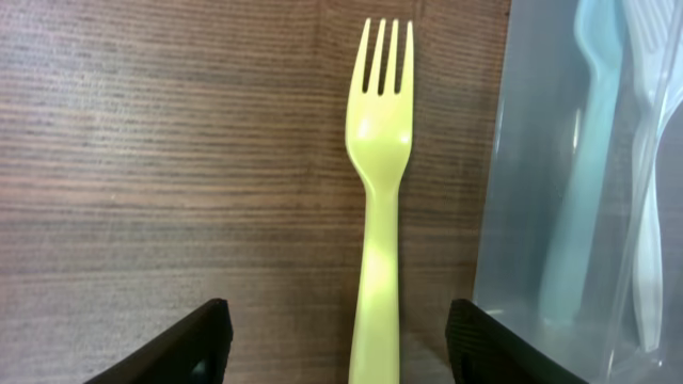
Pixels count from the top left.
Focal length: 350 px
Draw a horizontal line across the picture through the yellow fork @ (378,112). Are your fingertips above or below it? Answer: Below.
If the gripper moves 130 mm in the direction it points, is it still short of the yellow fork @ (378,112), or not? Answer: No.
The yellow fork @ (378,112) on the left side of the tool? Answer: No.
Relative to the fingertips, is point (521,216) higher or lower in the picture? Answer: Higher.
